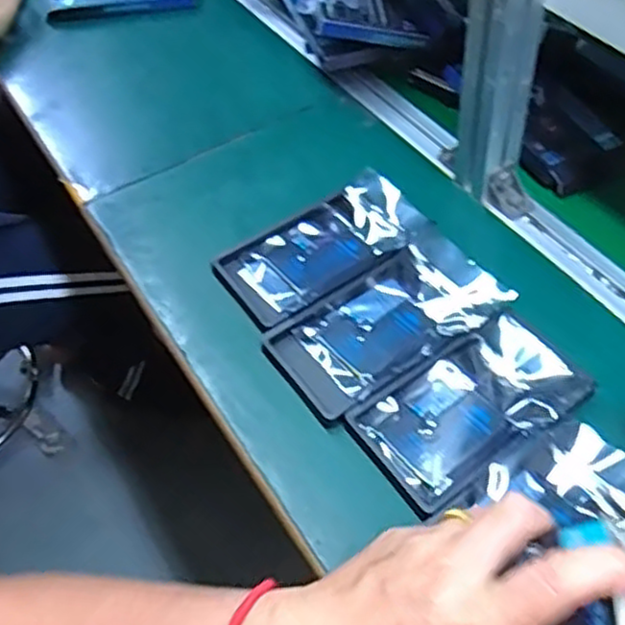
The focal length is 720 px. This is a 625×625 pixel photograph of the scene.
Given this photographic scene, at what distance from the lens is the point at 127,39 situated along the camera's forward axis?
879 millimetres

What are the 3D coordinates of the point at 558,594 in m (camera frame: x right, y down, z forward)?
(0.092, 0.105, 0.271)

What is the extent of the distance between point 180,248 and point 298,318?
139mm

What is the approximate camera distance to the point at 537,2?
51.9 centimetres

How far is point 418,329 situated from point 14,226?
2.124ft

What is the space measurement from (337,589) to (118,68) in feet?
2.310

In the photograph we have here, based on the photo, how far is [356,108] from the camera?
2.440 feet

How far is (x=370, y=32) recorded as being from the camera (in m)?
0.720

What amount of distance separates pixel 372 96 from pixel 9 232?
1.722 feet

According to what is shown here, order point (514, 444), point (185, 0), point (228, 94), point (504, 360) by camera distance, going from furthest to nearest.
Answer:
point (185, 0)
point (228, 94)
point (504, 360)
point (514, 444)

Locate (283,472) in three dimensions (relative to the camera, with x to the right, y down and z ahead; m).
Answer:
(-0.019, 0.110, 0.504)

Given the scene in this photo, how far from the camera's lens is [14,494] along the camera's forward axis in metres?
1.334

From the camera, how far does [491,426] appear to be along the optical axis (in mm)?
505

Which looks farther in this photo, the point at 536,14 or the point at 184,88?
the point at 184,88

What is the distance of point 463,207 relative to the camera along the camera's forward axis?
64.9 centimetres

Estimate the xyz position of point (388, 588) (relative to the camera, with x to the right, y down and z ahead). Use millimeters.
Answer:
(31, 112, 297)

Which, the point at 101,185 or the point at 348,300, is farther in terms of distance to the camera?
the point at 101,185

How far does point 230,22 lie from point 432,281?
503 millimetres

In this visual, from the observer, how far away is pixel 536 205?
0.637 m

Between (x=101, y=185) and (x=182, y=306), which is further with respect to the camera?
(x=101, y=185)

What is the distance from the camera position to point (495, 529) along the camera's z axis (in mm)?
302

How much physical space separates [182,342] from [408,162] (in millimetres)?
277

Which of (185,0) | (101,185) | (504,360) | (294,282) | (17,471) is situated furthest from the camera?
(17,471)
